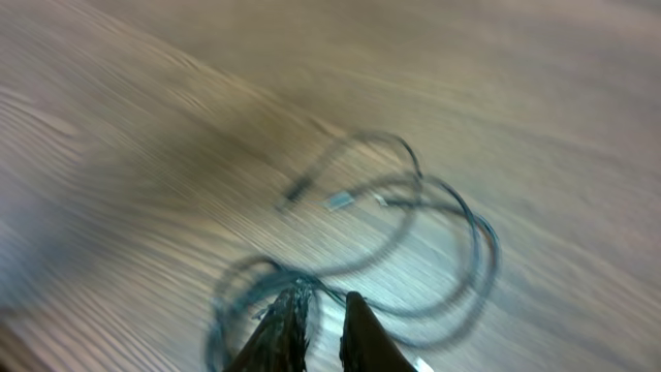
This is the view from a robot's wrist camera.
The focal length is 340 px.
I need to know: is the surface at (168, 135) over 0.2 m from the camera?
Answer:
Yes
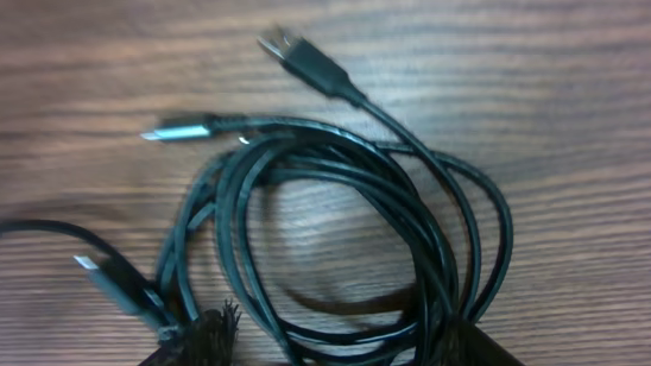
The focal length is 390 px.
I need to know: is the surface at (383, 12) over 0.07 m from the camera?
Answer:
Yes
